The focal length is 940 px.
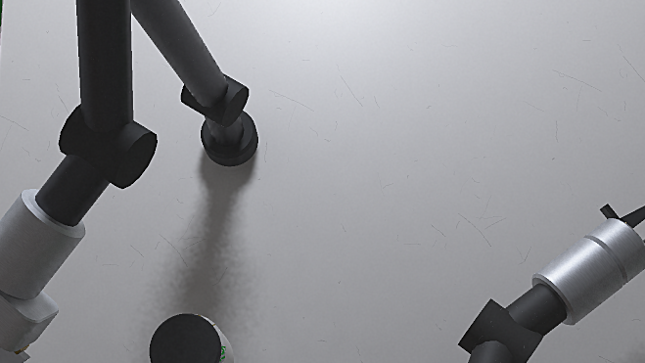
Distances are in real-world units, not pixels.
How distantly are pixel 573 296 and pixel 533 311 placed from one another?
0.042 metres

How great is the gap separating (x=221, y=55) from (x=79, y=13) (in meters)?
0.531

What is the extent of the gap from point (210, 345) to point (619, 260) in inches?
17.06

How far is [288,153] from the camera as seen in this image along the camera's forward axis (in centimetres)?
116.9

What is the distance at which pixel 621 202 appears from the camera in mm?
1130

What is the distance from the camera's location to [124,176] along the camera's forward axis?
28.93 inches

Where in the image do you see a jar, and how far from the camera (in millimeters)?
[191, 355], 995 millimeters

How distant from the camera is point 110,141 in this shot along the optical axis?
0.718 metres

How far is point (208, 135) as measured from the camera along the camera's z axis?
1143 mm

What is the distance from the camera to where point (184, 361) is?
0.993 meters

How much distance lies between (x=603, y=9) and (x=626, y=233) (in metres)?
0.371

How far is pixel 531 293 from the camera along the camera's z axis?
97.2cm

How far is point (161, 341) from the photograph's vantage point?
1.001 meters

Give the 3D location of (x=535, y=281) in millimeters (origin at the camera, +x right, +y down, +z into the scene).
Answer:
(224, 105, 988)

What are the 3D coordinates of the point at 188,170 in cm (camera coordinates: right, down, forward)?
(-16.6, -1.3, 116.6)
